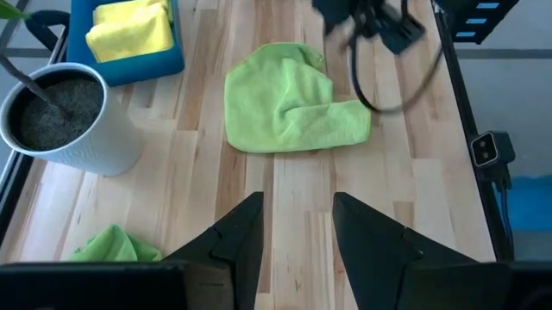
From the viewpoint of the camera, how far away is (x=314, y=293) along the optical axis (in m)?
0.380

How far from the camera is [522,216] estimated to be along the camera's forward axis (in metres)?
0.403

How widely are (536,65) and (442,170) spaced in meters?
1.671

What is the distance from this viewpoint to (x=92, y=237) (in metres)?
0.416

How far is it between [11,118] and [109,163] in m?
0.120

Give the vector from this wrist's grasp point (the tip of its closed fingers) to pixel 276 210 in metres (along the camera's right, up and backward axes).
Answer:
(-0.013, -0.062, -0.315)

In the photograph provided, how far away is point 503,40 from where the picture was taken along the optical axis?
159.1 cm

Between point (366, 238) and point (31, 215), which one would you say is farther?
point (31, 215)

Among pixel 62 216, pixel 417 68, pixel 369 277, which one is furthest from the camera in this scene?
pixel 417 68

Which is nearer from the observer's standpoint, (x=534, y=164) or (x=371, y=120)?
(x=371, y=120)

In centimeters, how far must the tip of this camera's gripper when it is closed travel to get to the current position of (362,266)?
3.5

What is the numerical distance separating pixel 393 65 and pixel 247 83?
0.275 meters

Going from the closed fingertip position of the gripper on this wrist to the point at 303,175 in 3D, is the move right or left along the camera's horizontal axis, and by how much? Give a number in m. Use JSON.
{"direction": "right", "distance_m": 0.030}

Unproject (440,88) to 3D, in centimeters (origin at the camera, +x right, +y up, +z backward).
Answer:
(29.0, 12.4, -49.6)

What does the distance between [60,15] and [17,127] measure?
35.3cm

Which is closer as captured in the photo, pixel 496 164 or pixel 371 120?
pixel 496 164

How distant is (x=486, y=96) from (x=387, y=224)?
177.5 cm

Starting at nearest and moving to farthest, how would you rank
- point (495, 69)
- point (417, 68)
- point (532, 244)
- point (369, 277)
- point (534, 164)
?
point (369, 277), point (532, 244), point (417, 68), point (534, 164), point (495, 69)

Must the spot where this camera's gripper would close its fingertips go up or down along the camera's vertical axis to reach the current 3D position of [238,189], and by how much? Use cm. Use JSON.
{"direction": "down", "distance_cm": 3.2}

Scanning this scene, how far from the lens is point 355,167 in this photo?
44.6 cm

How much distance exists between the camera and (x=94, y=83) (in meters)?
0.380

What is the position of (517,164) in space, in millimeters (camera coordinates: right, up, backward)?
(1131, -32, -1303)

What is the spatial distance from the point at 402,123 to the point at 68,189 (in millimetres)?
561

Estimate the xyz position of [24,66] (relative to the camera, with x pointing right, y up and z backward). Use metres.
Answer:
(-1.497, 0.535, -1.632)

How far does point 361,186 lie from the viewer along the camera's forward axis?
43.4cm

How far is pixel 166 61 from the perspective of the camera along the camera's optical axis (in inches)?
19.52

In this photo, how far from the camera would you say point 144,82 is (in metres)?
0.521
